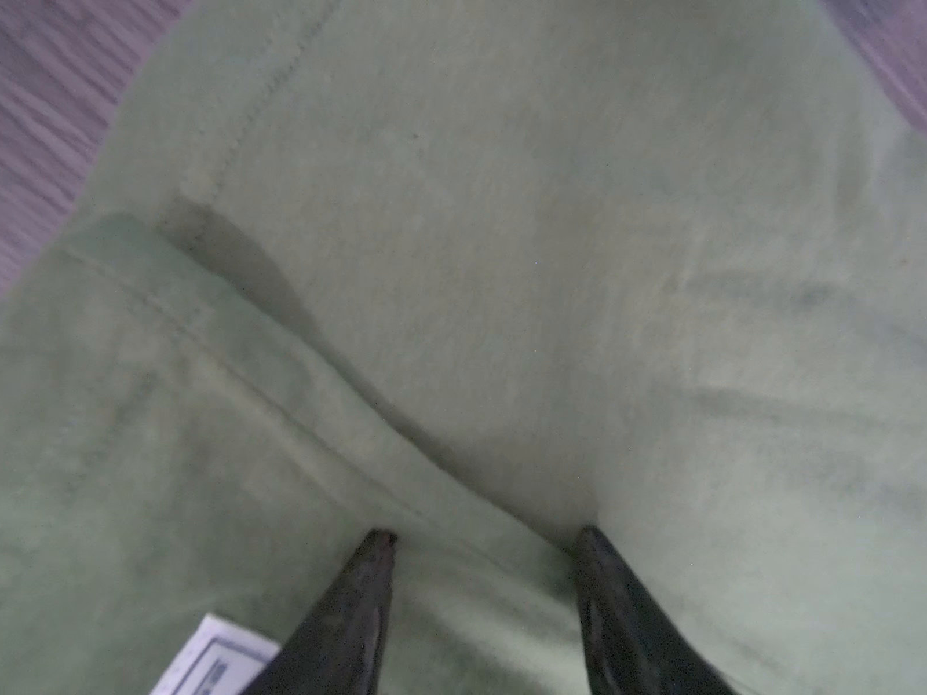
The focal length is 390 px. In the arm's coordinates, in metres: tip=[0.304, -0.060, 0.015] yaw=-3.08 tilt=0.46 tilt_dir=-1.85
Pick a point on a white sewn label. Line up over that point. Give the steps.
White sewn label: at (225, 655)
Going straight down, the gripper lands at: (472, 560)
Gap right in the picture ≈ -0.055 m
Gap up in the picture ≈ -0.014 m
Picture right, in the arm's axes = (cos(yaw), sin(yaw)) = (cos(-3.08), sin(-3.08)) = (-0.998, -0.062)
Picture up, in the arm's axes = (-sin(yaw), cos(yaw)) = (0.062, -0.998)
Move = gap right * picture right + gap up * picture up = -0.055 * (-0.998, -0.062) + (-0.014) * (0.062, -0.998) = (0.054, 0.017) m
Goal = tip + move = (0.304, -0.060) + (0.054, 0.017) = (0.358, -0.043) m
Distance to move = sqrt(0.054^2 + 0.017^2) = 0.057 m
Lined up to begin with (within 0.02 m)? 0.057 >= 0.02, so no
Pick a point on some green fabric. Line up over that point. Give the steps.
Green fabric: at (615, 237)
Going straight down, the gripper lands at: (472, 560)
Gap right in the picture ≈ 0.033 m
Gap up in the picture ≈ 0.072 m
Picture right, in the arm's axes = (cos(yaw), sin(yaw)) = (cos(-3.08), sin(-3.08)) = (-0.998, -0.062)
Picture up, in the arm's axes = (-sin(yaw), cos(yaw)) = (0.062, -0.998)
Move = gap right * picture right + gap up * picture up = 0.033 * (-0.998, -0.062) + 0.072 * (0.062, -0.998) = (-0.028, -0.074) m
Goal = tip + move = (0.304, -0.060) + (-0.028, -0.074) = (0.276, -0.134) m
Distance to move = sqrt((-0.028)^2 + (-0.074)^2) = 0.079 m
Lined up to begin with (within 0.02 m)? 0.079 >= 0.02, so no
